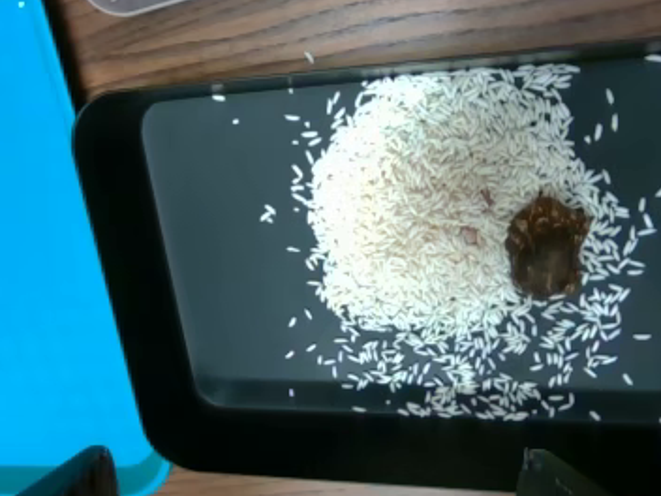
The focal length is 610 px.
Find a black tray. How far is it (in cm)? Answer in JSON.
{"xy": [246, 410], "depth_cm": 33.0}
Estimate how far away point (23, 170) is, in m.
0.305
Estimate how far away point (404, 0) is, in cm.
24.0
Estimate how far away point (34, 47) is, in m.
0.278
